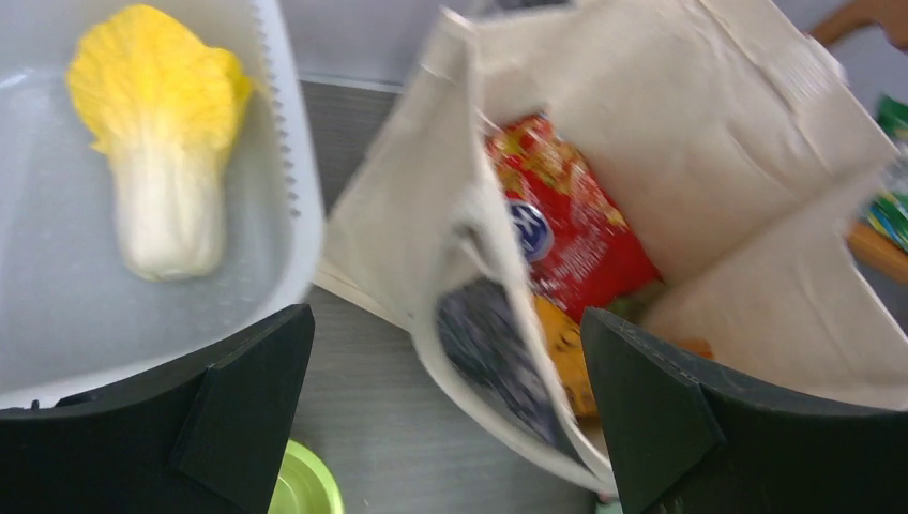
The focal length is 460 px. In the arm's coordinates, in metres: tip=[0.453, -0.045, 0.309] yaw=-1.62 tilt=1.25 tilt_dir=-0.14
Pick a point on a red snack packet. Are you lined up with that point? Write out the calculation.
Red snack packet: pixel (585, 254)
Where the gripper would land, going straight down: (361, 391)
Gap right in the image ≈ 0.186 m
Gap up in the image ≈ 0.117 m
Image right, in the arm's axes = (cos(yaw), sin(yaw)) = (cos(-1.62), sin(-1.62)) = (-0.049, -0.999)
Image up, in the arm's axes = (-sin(yaw), cos(yaw)) = (0.999, -0.049)
Move = gap right × image right + gap up × image up = 0.186 × (-0.049, -0.999) + 0.117 × (0.999, -0.049) = (0.108, -0.192) m
Target = tip + move = (0.453, -0.045) + (0.108, -0.192) = (0.561, -0.237) m
Length of the move = √(0.108² + (-0.192)²) = 0.220 m
Lined up (within 0.02 m)? 0.220 ≥ 0.02, so no
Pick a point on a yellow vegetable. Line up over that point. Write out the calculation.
Yellow vegetable: pixel (159, 86)
Where the gripper would land, going straight down: (361, 391)
Gap right in the image ≈ -0.178 m
Gap up in the image ≈ 0.213 m
Image right, in the arm's axes = (cos(yaw), sin(yaw)) = (cos(-1.62), sin(-1.62)) = (-0.049, -0.999)
Image up, in the arm's axes = (-sin(yaw), cos(yaw)) = (0.999, -0.049)
Move = gap right × image right + gap up × image up = -0.178 × (-0.049, -0.999) + 0.213 × (0.999, -0.049) = (0.222, 0.167) m
Target = tip + move = (0.453, -0.045) + (0.222, 0.167) = (0.675, 0.122) m
Length of the move = √(0.222² + 0.167²) = 0.278 m
Already lined up (within 0.02 m)? 0.278 ≥ 0.02, so no
